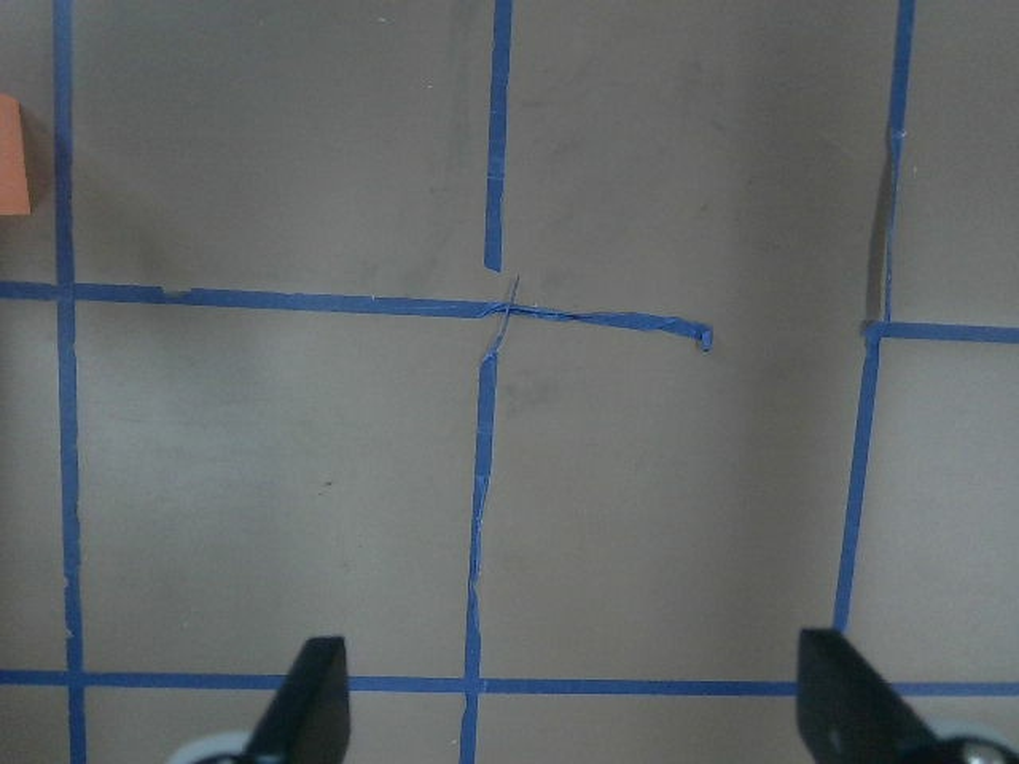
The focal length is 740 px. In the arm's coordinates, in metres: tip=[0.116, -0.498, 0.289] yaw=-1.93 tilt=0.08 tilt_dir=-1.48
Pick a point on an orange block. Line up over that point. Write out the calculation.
Orange block: at (11, 144)
Going straight down, the gripper lands at: (502, 447)
Gap right in the image ≈ -0.264 m
Gap up in the image ≈ 0.180 m
Image right, in the arm's axes = (cos(yaw), sin(yaw)) = (cos(-1.93), sin(-1.93)) = (-0.352, -0.936)
Image up, in the arm's axes = (-sin(yaw), cos(yaw)) = (0.936, -0.352)
Move = gap right × image right + gap up × image up = -0.264 × (-0.352, -0.936) + 0.180 × (0.936, -0.352) = (0.261, 0.184) m
Target = tip + move = (0.116, -0.498) + (0.261, 0.184) = (0.377, -0.314) m
Length of the move = √(0.261² + 0.184²) = 0.319 m
Lined up before moving (within 0.02 m)? 0.319 ≥ 0.02, so no
